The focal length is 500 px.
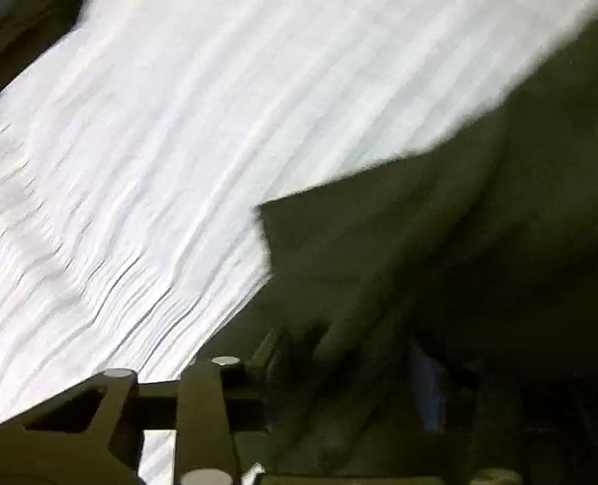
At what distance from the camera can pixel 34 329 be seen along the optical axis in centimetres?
26.5

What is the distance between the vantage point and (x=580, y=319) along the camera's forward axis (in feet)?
0.46

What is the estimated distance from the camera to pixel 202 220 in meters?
0.23

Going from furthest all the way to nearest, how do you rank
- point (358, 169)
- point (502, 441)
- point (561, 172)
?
point (358, 169), point (561, 172), point (502, 441)

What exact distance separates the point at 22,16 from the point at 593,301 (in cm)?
42.5

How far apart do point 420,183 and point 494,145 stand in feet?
0.10

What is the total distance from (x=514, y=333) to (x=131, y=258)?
0.589 ft

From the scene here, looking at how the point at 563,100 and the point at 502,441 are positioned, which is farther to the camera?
the point at 563,100

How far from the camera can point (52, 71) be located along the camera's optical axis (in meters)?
0.31

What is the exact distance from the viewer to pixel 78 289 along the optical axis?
25.4 cm

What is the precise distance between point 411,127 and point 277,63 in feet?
0.25

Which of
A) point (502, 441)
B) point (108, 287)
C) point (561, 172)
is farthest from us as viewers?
point (108, 287)

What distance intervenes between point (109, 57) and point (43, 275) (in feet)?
0.45

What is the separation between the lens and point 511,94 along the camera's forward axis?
170 mm

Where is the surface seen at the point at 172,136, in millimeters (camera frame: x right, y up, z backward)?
(-65, 53, -244)

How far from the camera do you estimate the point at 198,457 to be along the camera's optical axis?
0.07m

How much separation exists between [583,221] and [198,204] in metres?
0.16

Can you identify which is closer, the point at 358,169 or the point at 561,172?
the point at 561,172

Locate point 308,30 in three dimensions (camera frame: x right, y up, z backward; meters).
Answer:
(0.002, 0.100, -0.223)

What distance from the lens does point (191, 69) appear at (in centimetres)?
24.8

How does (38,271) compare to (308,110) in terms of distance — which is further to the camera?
(38,271)

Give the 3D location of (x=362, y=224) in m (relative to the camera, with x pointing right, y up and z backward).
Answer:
(0.023, 0.007, -0.180)

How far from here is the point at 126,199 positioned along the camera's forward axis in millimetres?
250
